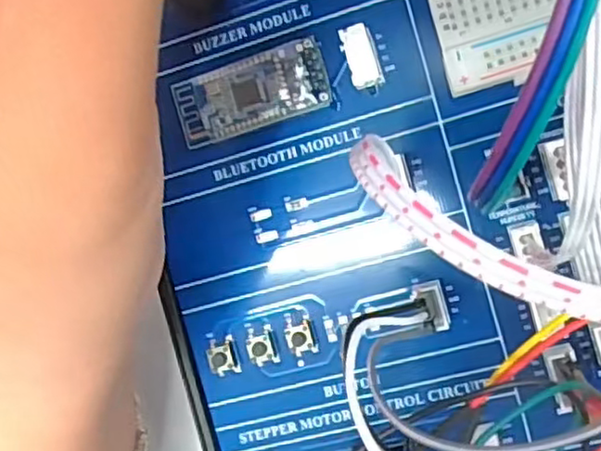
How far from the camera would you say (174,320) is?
17.4 cm

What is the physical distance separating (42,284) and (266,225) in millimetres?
74

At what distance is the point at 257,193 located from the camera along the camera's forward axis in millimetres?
167

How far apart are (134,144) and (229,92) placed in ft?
0.226

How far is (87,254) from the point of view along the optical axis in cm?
10.1

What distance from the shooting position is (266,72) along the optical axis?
0.525 ft

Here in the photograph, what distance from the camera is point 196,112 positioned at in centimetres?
16.6

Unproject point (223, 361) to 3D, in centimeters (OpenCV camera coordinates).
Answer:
(-1.9, 3.3, 17.0)

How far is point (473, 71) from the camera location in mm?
144

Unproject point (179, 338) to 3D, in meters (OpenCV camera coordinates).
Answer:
(-0.030, 0.028, 0.174)

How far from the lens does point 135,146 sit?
98 millimetres

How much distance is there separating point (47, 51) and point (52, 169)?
0.015m

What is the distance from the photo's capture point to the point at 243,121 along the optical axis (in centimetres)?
16.3

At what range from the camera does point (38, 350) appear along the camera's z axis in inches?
4.39

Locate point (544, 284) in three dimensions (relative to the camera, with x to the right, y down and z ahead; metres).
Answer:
(0.027, 0.006, 0.073)

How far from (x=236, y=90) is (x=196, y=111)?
1.1 centimetres

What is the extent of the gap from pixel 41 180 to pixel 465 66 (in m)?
0.091
